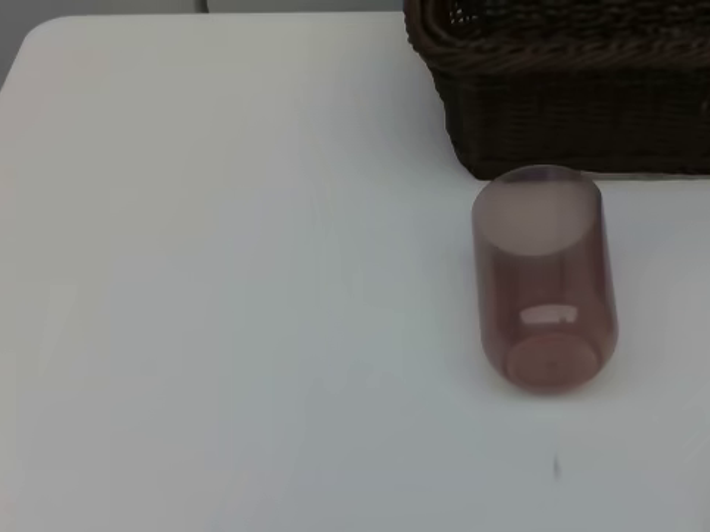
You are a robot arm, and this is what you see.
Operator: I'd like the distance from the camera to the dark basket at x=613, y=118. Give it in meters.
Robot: 0.463 m.
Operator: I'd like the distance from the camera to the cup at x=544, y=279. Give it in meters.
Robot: 0.396 m.
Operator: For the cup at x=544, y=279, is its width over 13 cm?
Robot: No.
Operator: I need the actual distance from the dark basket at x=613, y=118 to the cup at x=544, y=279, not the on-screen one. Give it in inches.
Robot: 4.7 in.
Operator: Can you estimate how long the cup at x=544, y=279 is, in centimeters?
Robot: 11.1 cm.
